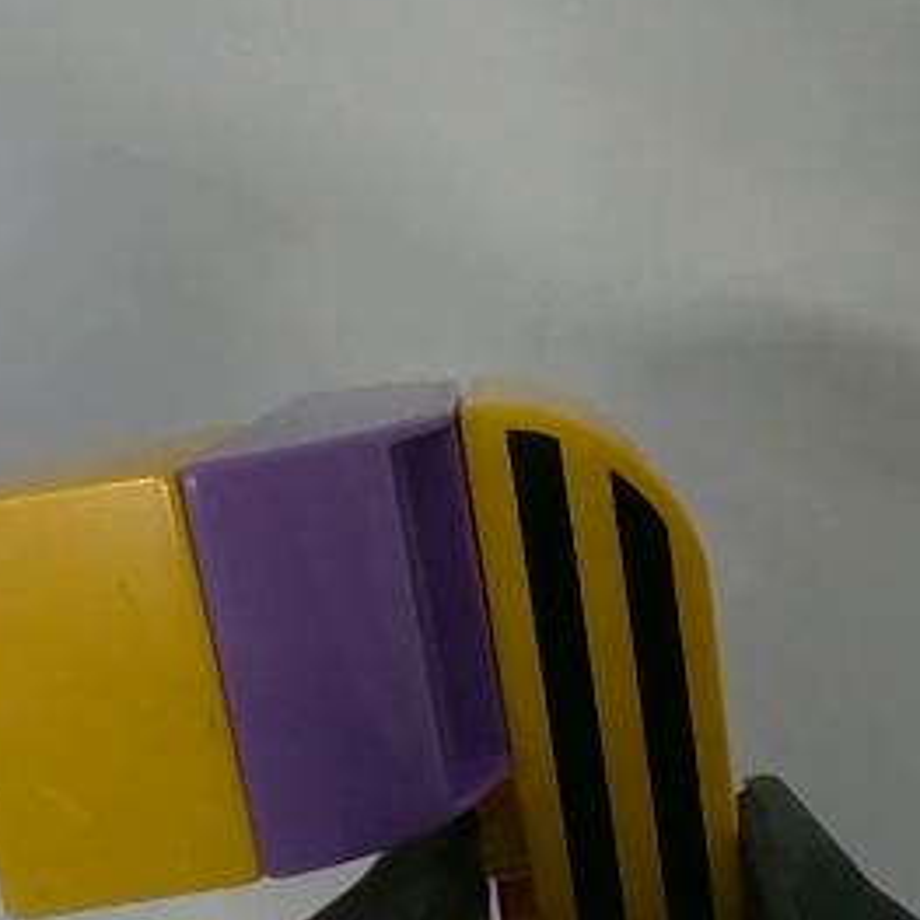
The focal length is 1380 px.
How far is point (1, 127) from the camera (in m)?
0.304
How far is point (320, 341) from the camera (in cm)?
26.4
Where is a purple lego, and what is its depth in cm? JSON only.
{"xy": [330, 526], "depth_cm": 9.9}
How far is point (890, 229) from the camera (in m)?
0.202
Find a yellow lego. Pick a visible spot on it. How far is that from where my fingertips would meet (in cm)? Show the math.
Where the fingertips would meet: pixel (614, 813), depth ≈ 14.9 cm
Yellow lego: pixel (50, 596), depth ≈ 9.5 cm
Forward = object depth - fingertip depth = 9.5 - 14.9 = -5.4 cm
Right of the fingertips ≈ -3.9 cm
Down from the fingertips ≈ -2.3 cm
Distance = sqrt(forward^2 + right^2 + down^2) = sqrt((-5.4)^2 + (-3.9)^2 + (-2.3)^2) = 7.0 cm
